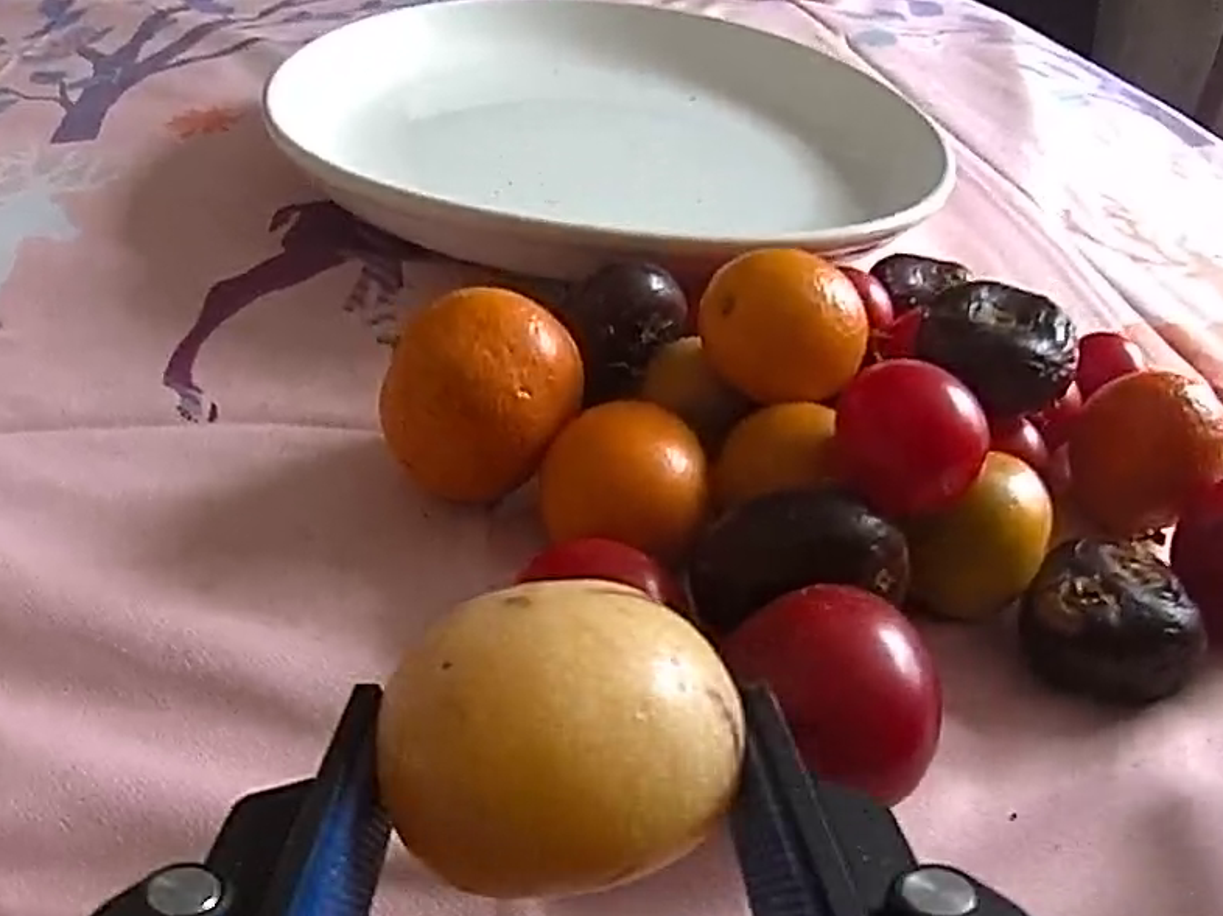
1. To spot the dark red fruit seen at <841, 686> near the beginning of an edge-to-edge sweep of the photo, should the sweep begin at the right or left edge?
Right.
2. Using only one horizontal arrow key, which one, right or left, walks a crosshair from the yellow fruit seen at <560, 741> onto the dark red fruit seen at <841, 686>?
Right.
